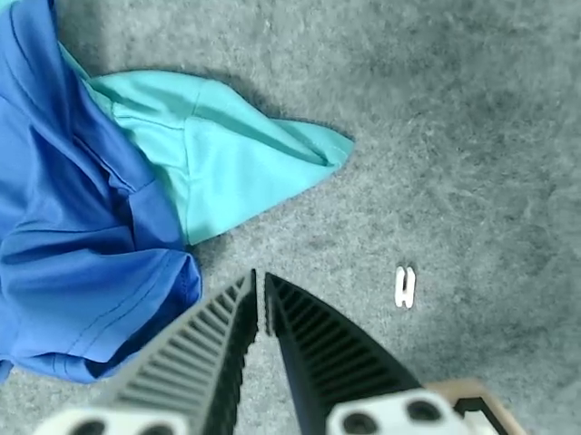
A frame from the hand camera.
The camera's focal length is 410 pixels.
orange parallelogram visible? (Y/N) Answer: N.
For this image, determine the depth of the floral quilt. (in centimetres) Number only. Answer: No floral quilt in this image.
Give the range difference of the surface at (40, 391) relative to the blue shirt located at (64, 236). (in centimetres) Number only. Answer: 8
I want to know how far the small white clip is from the camera. (in centimetres) Number only. Answer: 24
Do you see a teal shirt anywhere? (Y/N) Answer: Y.
